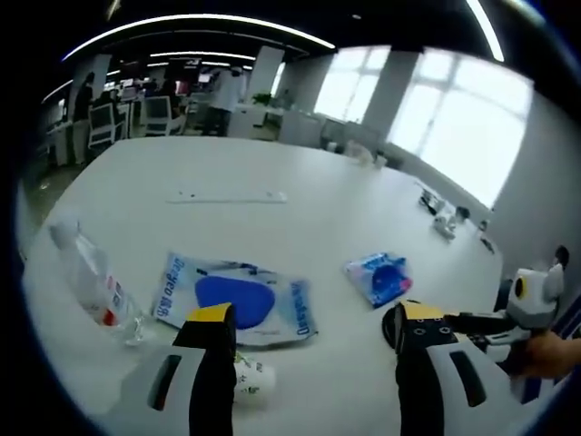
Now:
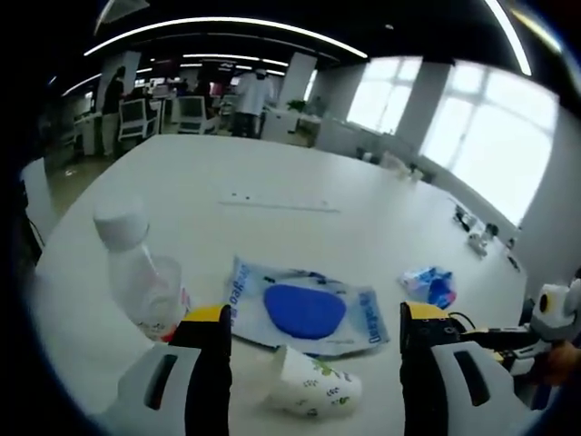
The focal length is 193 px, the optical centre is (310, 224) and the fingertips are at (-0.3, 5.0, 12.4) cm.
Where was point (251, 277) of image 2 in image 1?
[184, 269]
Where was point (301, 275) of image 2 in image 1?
[233, 267]
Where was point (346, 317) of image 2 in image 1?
[275, 307]
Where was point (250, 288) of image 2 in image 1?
[182, 280]
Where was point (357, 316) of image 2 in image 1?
[287, 307]
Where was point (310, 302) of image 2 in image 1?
[240, 292]
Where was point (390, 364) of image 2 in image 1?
[318, 357]
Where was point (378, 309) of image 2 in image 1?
[308, 299]
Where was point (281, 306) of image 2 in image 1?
[211, 297]
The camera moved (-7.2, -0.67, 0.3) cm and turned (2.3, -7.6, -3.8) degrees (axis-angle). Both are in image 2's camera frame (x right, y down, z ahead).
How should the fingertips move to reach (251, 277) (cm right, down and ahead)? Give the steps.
Same point in image 1: (184, 269)
Lens distortion: too large to triangulate
Depth by eye ≈ 24.1 cm
Right of the camera ≈ -7.8 cm
Down from the camera ≈ 7.0 cm
From the fingertips = (right, down, depth) − fingertips = (-7.8, 7.0, 24.1) − (-0.3, 5.0, 12.4) = (-7.5, 2.0, 11.7) cm
Between the fingers? no
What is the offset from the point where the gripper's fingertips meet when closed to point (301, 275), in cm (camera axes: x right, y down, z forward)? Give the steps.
Same point in image 1: (233, 267)
Lens distortion: too large to triangulate
Depth by eye ≈ 28.0 cm
Right of the camera ≈ -1.2 cm
Down from the camera ≈ 7.6 cm
From the fingertips = (right, down, depth) − fingertips = (-1.2, 7.6, 28.0) − (-0.3, 5.0, 12.4) = (-0.9, 2.6, 15.6) cm
Between the fingers? no
